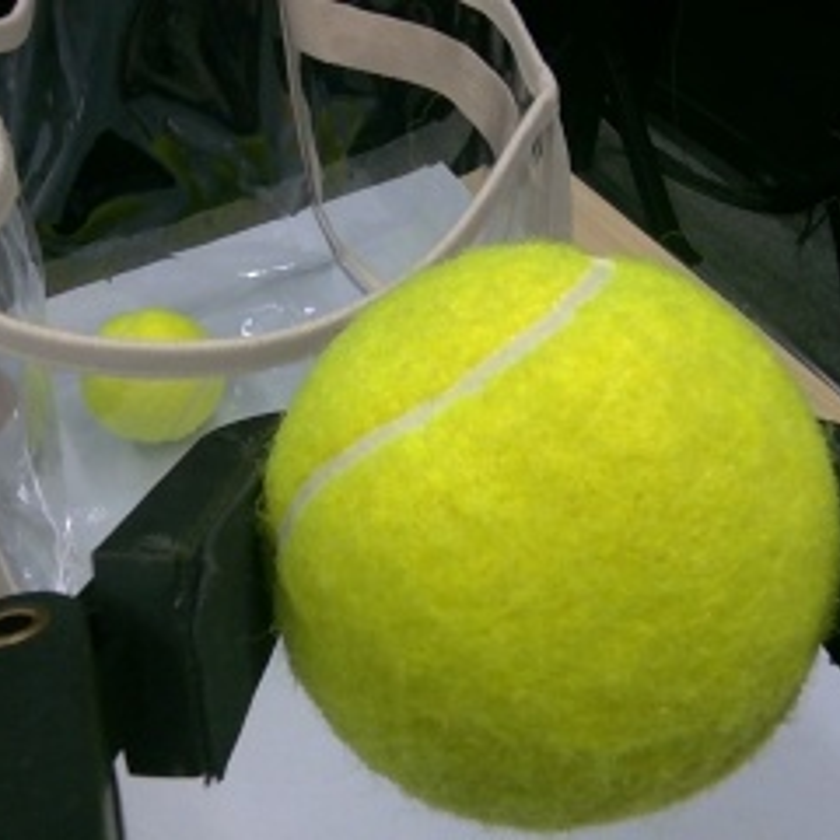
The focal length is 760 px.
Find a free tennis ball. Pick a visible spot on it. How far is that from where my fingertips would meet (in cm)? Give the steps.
Where the fingertips would meet: at (531, 463), depth ≈ 11.2 cm
Free tennis ball: at (551, 512), depth ≈ 6.6 cm
Forward = object depth - fingertip depth = 6.6 - 11.2 = -4.6 cm
Right of the fingertips ≈ -0.2 cm
Down from the fingertips ≈ 0.2 cm
Total distance = √(forward² + right² + down²) = √((-4.6)² + (-0.2)² + 0.2²) = 4.6 cm
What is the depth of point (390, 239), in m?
0.50
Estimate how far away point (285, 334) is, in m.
0.17
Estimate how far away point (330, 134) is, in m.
0.41
